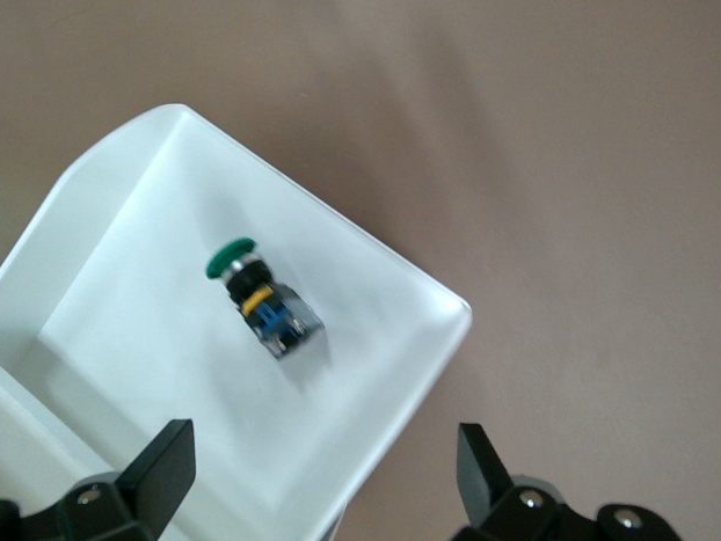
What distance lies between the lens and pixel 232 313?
0.320 metres

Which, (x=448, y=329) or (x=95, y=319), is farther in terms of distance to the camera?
(x=95, y=319)

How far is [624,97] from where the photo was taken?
0.338m

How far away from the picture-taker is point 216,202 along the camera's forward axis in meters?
0.325

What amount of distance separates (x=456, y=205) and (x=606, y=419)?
0.199m

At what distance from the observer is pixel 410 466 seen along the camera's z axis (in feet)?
1.196

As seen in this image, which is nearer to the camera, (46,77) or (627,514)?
(627,514)

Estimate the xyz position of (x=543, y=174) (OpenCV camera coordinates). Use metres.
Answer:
(0.142, -0.075, 0.349)

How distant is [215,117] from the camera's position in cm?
40.7

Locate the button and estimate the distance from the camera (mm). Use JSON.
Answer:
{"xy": [262, 302], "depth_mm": 278}

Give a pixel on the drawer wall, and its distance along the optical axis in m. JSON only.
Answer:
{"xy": [369, 250], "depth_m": 0.301}

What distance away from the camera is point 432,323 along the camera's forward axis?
289 millimetres

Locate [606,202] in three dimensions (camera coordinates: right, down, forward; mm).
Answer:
(187, -52, 339)

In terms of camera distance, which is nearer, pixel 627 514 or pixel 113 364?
pixel 627 514

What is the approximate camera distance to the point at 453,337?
27.7 centimetres

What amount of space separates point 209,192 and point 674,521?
0.415 m

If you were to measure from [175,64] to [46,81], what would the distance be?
0.145 m

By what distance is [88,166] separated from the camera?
0.286 metres

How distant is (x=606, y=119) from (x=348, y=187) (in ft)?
0.680
